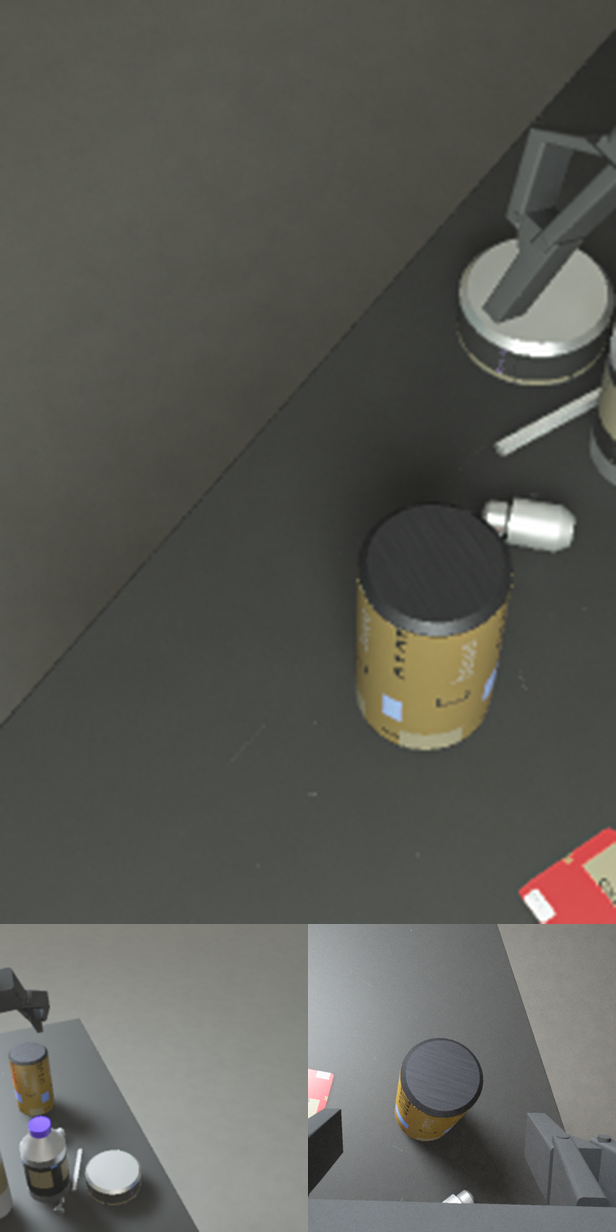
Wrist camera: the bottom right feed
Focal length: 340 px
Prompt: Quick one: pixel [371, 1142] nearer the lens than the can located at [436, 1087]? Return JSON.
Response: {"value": false}

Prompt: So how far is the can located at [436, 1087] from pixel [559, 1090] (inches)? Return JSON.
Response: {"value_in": 49.0}

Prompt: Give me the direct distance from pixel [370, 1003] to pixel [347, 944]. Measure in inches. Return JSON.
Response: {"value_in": 3.5}

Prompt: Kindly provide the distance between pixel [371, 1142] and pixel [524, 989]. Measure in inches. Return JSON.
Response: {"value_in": 53.2}

